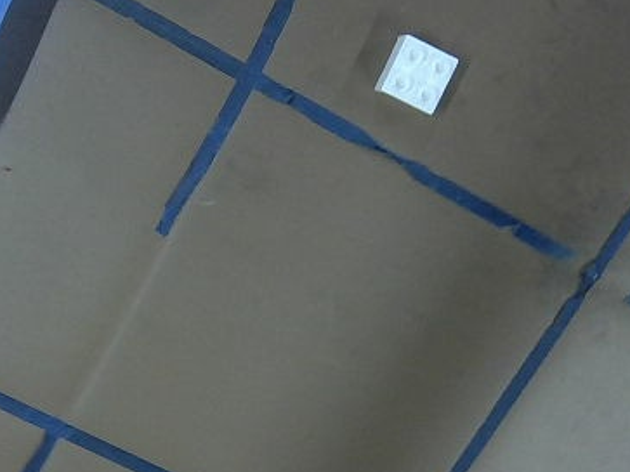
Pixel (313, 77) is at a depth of 18.0in.
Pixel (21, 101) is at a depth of 17.4in.
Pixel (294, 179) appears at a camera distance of 18.4in.
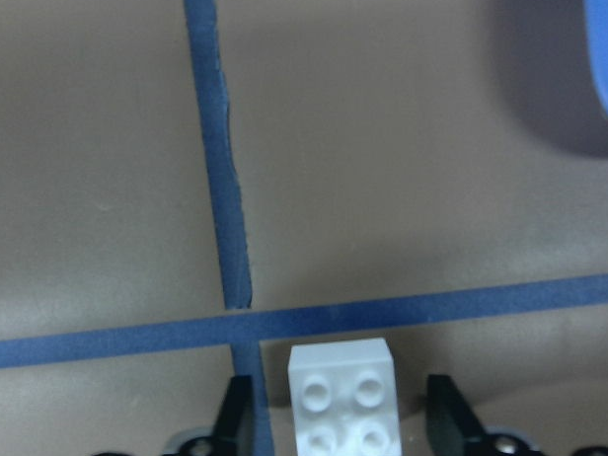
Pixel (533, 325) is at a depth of 6.4in.
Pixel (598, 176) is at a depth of 6.1in.
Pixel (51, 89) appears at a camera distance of 6.6in.
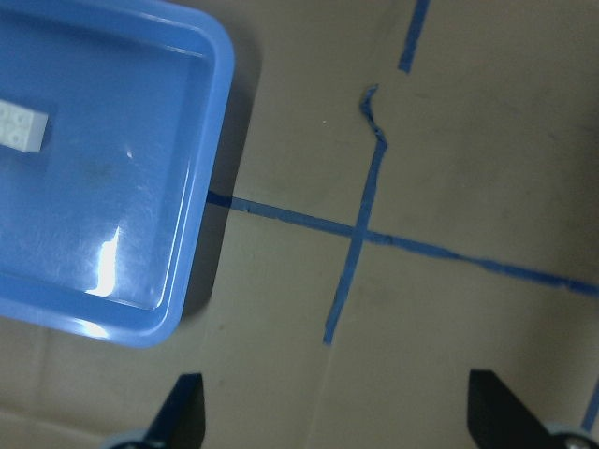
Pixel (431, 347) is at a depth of 14.8in.
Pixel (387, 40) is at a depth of 13.5in.
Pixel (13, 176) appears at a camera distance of 14.4in.
